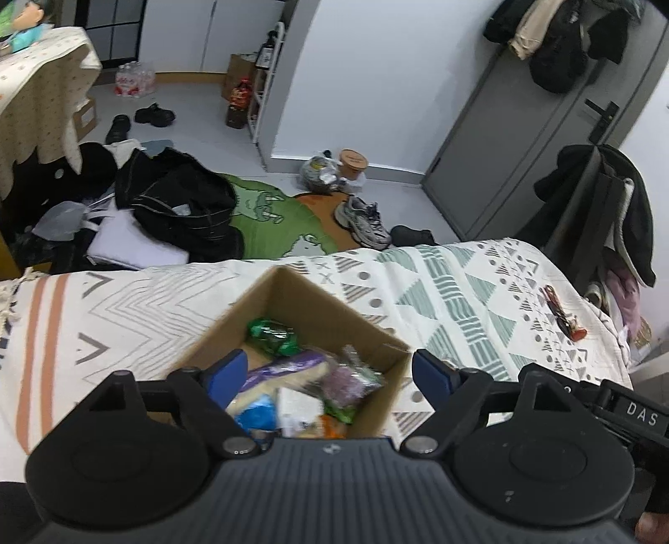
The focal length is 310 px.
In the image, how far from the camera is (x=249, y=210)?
3.685 feet

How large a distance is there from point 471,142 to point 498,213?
399mm

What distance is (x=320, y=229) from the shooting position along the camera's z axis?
1166 mm

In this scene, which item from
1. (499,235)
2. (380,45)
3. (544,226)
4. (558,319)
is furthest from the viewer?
(499,235)

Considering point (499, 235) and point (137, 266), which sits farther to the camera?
point (499, 235)

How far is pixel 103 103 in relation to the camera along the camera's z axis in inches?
51.86

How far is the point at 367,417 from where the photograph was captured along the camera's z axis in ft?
0.83

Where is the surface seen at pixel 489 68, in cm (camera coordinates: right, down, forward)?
(79.7, -106.3, 114.4)

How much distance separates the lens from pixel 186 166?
0.85 m

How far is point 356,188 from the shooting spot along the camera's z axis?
4.482 feet

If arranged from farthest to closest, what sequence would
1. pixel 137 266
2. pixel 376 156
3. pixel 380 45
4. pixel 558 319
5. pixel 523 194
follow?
pixel 376 156 → pixel 523 194 → pixel 380 45 → pixel 137 266 → pixel 558 319

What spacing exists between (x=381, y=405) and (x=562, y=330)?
531 millimetres

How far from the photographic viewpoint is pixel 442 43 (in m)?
1.01

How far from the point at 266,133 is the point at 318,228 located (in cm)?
54.3

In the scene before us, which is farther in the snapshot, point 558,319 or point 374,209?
point 374,209

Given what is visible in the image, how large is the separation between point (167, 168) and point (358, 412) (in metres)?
0.87

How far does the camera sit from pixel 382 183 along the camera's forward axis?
1.59 metres

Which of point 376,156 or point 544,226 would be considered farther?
point 376,156

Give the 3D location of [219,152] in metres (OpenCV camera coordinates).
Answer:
(-0.525, -0.598, 1.310)

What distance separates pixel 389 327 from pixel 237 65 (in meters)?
1.82

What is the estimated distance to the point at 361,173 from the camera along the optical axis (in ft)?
4.44

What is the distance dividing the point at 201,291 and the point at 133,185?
27.23 inches

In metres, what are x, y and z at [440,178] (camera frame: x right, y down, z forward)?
(0.606, -0.566, 1.599)
